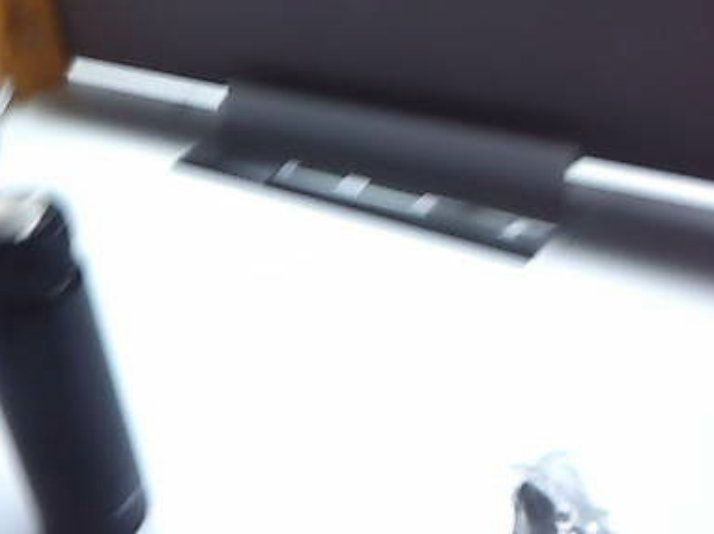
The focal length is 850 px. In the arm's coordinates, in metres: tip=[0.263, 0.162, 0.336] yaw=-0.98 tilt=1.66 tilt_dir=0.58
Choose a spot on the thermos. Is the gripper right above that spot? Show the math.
Thermos: pixel (51, 374)
Going straight down, the gripper lands: below the picture
Error right in the picture ≈ -0.117 m
Error up in the picture ≈ 0.244 m
Picture right, in the arm's axes = (cos(yaw), sin(yaw)) = (cos(-0.98), sin(-0.98)) = (0.557, -0.830)
Picture up, in the arm's axes = (-sin(yaw), cos(yaw)) = (0.830, 0.557)
Move = error right × picture right + error up × picture up = -0.117 × (0.557, -0.830) + 0.244 × (0.830, 0.557) = (0.137, 0.233) m
Target = tip + move = (0.263, 0.162) + (0.137, 0.233) = (0.400, 0.395) m
Distance to move = √(0.137² + 0.233²) = 0.270 m
Lined up (within 0.02 m)? 0.270 ≥ 0.02, so no
